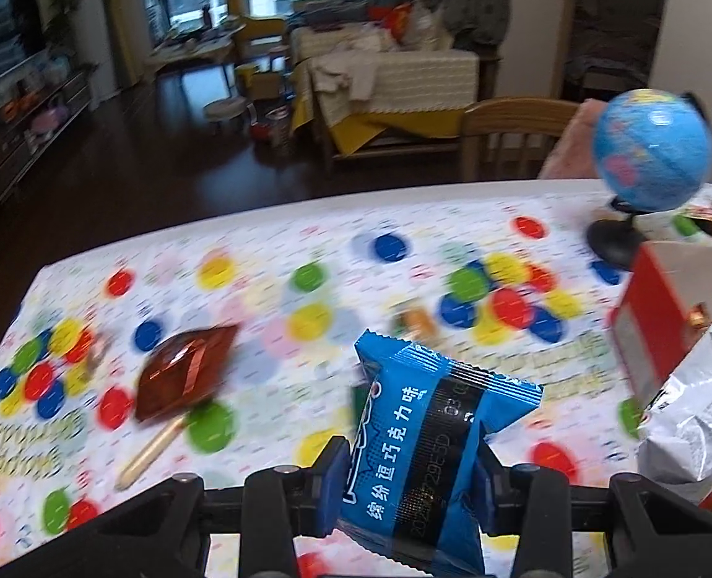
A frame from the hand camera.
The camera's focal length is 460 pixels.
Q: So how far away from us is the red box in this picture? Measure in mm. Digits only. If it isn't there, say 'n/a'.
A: 331
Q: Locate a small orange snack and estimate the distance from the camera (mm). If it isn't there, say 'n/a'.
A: (418, 320), 390 millimeters
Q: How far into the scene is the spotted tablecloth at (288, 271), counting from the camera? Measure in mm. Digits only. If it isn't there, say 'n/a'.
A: 500
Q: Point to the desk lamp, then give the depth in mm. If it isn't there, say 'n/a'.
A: n/a
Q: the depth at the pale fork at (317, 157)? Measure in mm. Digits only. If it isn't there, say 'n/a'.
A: n/a
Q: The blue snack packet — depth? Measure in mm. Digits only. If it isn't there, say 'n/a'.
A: 129
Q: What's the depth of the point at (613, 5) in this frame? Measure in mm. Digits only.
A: 3197
